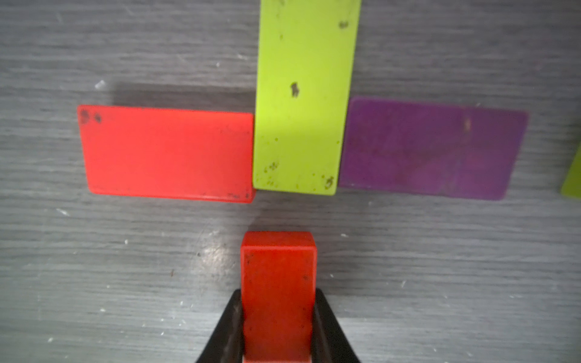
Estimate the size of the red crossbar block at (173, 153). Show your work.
True size ≈ 5.9 cm
Edges: (83, 149), (251, 158)
Size in the image = sqrt((251 - 83)^2 + (158 - 149)^2) = 168 px
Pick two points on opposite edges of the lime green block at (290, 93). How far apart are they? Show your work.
True size ≈ 2.8 cm
Edges: (257, 92), (348, 97)
Size in the image = sqrt((348 - 257)^2 + (97 - 92)^2) = 91 px
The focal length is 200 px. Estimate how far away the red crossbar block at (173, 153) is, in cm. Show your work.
Distance = focal length * true size / size in the image = 200 * 5.9 / 168 = 7.0 cm
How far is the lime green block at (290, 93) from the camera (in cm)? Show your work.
Distance = focal length * true size / size in the image = 200 * 2.8 / 91 = 6.2 cm
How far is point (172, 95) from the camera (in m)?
0.079
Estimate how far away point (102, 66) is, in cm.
7.8
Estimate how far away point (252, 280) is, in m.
0.078
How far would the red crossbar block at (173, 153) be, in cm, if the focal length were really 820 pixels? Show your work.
Distance = focal length * true size / size in the image = 820 * 5.9 / 168 = 28.8 cm
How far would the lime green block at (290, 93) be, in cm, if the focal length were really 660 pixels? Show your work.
Distance = focal length * true size / size in the image = 660 * 2.8 / 91 = 20.3 cm
